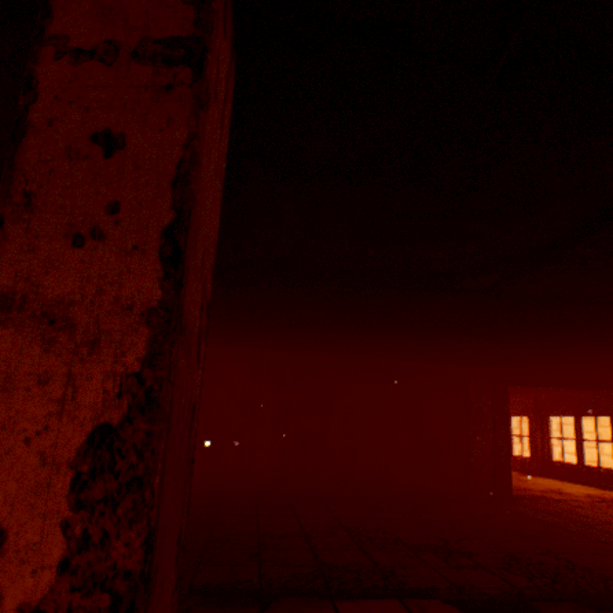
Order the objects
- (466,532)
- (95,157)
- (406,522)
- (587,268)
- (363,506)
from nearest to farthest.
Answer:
1. (95,157)
2. (587,268)
3. (466,532)
4. (406,522)
5. (363,506)

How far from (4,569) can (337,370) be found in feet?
26.6

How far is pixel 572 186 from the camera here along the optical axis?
99.4 inches

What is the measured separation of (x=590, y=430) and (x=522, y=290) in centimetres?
4573

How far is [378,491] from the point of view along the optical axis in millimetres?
8284

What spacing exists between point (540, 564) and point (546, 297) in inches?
109

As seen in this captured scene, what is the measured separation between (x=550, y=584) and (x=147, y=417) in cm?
444

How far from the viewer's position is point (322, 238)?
345 cm

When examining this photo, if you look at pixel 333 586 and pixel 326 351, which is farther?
pixel 326 351

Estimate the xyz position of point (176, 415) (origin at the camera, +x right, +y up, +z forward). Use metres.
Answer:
(-0.30, -0.26, 1.02)

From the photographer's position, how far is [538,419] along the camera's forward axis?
46.6 ft

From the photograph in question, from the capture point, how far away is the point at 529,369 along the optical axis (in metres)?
9.11

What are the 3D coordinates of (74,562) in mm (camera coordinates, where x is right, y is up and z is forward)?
(-431, -480, 809)

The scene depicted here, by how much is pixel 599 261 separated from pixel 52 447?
3.76 m

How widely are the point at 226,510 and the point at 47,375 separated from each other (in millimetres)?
6091

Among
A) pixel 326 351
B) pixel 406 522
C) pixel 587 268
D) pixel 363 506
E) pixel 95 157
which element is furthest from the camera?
pixel 326 351

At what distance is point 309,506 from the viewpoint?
6849 millimetres

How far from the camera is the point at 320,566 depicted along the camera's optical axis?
3976 mm

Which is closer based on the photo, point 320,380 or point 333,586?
point 333,586

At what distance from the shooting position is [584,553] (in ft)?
15.9

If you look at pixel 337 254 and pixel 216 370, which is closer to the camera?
pixel 337 254

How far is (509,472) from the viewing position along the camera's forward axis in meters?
8.68

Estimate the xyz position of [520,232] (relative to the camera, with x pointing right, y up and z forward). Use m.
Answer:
(1.52, 0.51, 3.11)
